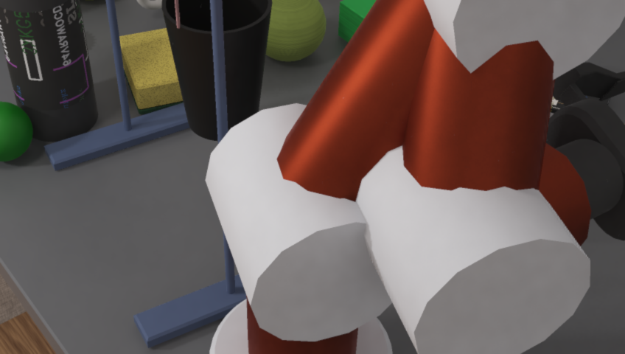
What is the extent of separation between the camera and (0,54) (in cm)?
104.0

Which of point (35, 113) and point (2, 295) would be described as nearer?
point (35, 113)

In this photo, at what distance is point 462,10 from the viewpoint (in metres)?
0.47

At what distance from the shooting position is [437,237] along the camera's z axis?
0.50 meters

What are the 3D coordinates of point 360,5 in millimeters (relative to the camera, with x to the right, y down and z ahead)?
(53, -188, 1045)

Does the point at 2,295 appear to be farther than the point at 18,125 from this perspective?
Yes

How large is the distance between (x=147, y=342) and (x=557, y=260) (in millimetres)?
370

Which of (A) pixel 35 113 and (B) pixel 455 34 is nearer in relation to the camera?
(B) pixel 455 34

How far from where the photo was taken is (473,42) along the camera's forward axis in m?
0.49

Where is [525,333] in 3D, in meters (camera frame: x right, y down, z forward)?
(0.121, 0.089, 0.542)

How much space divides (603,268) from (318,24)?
386 mm

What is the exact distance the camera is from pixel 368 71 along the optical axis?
1.756 feet

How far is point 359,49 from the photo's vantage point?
1.781ft

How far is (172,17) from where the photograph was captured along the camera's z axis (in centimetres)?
72.5

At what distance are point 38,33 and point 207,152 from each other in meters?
0.19

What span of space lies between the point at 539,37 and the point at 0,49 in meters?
0.72

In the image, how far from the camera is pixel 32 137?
94.1 cm
